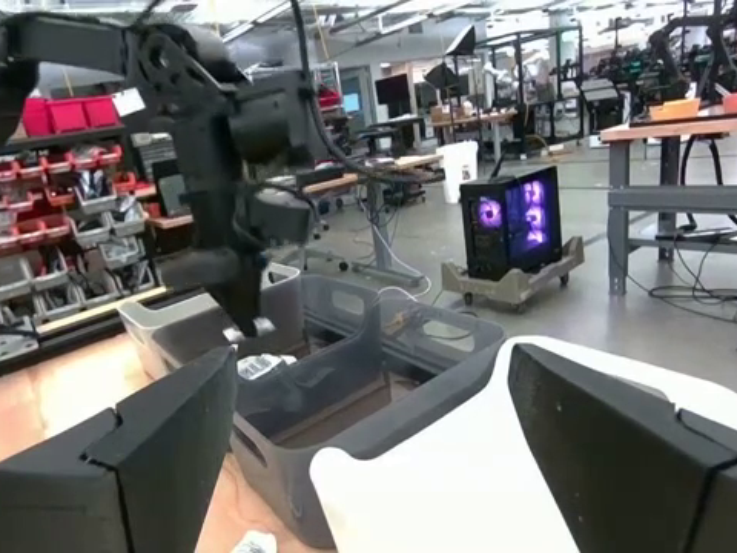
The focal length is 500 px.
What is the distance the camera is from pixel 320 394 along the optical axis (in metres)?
0.43

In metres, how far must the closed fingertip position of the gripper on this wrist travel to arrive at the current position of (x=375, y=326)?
0.35

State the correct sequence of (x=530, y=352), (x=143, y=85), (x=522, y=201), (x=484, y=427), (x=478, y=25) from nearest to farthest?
(x=530, y=352)
(x=484, y=427)
(x=143, y=85)
(x=522, y=201)
(x=478, y=25)

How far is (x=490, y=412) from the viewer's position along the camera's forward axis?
30.1 cm

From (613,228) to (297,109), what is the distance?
242.7 cm

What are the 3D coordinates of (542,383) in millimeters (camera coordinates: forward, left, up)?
(95, -32, -20)

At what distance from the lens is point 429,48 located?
14.831 ft

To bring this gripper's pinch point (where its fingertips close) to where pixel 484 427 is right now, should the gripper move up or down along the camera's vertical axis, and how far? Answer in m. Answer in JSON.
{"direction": "down", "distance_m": 0.066}

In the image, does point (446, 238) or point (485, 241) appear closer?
point (485, 241)

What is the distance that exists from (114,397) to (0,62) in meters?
0.35

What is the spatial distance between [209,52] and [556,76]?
4736 millimetres

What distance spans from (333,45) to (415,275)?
2567 millimetres

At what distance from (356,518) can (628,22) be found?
5.09 m

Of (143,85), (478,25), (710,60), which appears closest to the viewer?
(143,85)

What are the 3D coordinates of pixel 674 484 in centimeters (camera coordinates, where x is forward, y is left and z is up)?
(6.5, -3.8, -2.6)

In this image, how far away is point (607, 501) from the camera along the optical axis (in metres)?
0.08

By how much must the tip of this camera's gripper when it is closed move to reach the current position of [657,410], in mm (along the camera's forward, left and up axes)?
(-34, -42, 0)

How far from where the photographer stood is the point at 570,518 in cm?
8.8

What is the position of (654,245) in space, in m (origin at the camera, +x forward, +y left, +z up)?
(2.341, -1.273, 0.141)

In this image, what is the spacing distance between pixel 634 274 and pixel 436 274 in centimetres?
98.1

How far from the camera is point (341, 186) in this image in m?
2.42

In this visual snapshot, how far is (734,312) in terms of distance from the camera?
2.12 metres

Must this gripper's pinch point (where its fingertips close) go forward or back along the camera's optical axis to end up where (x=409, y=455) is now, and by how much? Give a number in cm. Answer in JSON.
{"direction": "forward", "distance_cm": 15.9}

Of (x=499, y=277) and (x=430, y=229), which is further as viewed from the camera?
(x=430, y=229)

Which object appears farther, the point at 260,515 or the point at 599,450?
the point at 260,515

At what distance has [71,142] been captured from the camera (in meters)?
1.72

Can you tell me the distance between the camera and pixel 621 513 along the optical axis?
0.247ft
